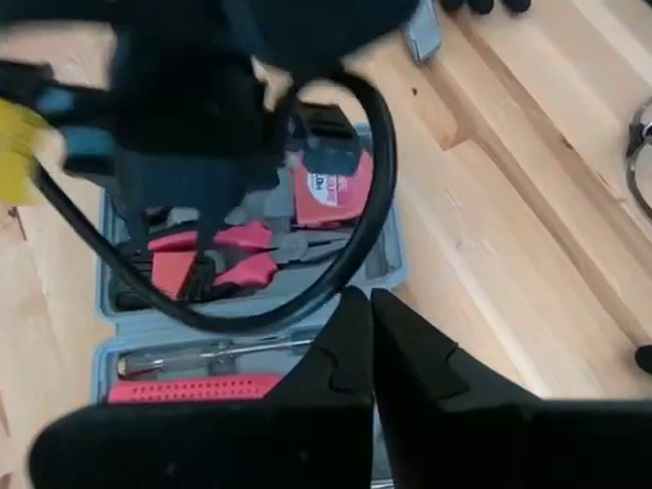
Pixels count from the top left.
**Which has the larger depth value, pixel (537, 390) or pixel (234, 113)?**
pixel (537, 390)

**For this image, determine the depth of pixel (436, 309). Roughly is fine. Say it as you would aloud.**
thirty centimetres

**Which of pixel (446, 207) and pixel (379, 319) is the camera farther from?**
pixel (446, 207)

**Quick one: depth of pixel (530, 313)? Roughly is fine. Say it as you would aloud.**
twenty-nine centimetres

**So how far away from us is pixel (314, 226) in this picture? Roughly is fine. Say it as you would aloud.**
thirty centimetres

